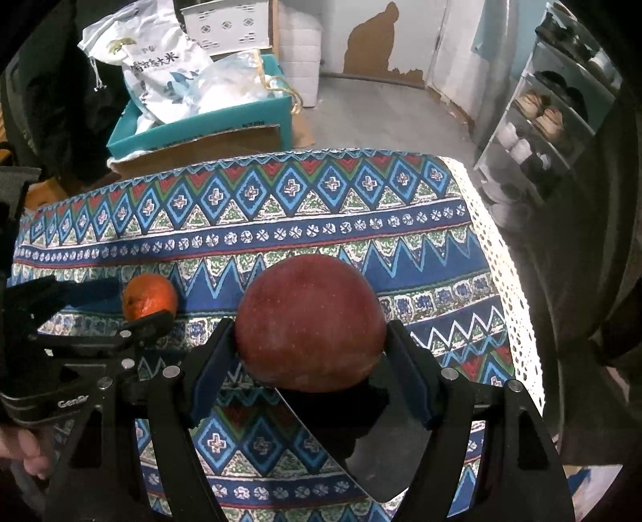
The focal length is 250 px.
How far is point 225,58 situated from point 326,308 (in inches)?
16.71

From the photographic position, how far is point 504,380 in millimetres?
136

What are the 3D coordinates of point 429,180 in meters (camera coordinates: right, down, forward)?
(0.116, -0.077, 0.212)

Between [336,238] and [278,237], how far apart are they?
1.91 inches

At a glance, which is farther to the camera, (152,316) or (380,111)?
(380,111)

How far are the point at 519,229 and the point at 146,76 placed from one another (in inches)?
44.96

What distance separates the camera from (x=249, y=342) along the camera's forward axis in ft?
0.324

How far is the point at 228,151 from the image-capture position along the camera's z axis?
0.407m

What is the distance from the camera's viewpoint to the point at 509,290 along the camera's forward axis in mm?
162

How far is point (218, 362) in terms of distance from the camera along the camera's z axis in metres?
0.087

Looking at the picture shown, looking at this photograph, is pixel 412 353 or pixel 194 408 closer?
pixel 194 408

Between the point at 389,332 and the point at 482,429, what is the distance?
0.463ft

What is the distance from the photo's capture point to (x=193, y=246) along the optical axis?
200mm

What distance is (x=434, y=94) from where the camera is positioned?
1.207m

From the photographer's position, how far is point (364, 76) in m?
1.214

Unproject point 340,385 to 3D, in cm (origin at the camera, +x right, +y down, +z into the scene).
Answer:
(1.3, 5.6, 10.0)

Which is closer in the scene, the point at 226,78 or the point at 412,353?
the point at 412,353
